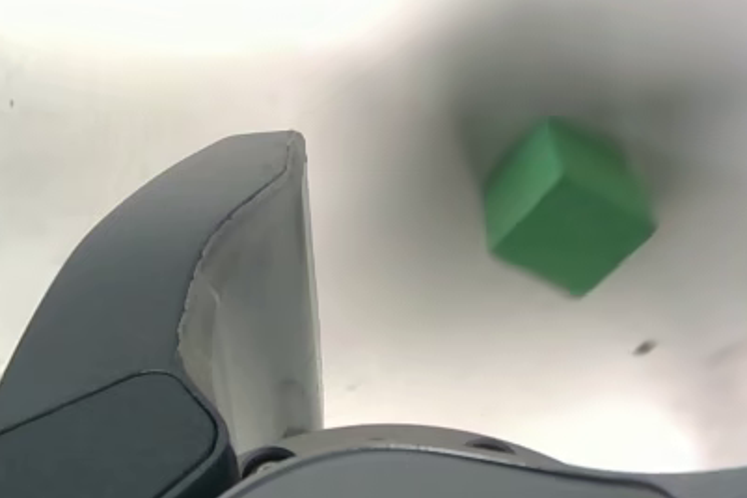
Would a 3 cm slot accommodate the green cube widthwise?
1: Yes 2: No
2
